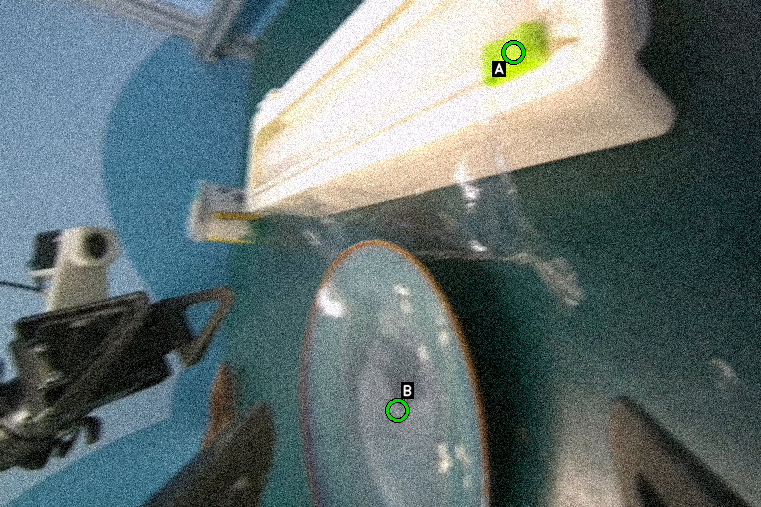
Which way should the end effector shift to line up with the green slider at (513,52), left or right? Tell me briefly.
Looks like right.
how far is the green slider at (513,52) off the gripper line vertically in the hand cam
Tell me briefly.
3.3 in up relative to the gripper axis.
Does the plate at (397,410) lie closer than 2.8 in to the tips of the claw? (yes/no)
No
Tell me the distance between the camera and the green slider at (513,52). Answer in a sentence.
It's about 4.3 in away.
